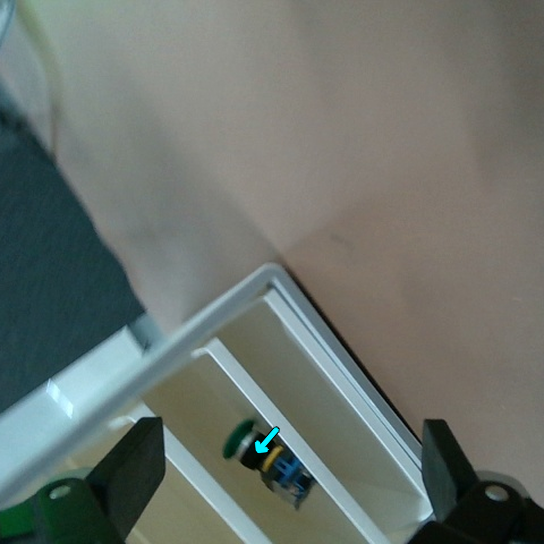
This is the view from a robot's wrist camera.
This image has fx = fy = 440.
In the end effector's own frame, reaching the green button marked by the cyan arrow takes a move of 0.040 m to the left, 0.093 m down and 0.179 m forward.
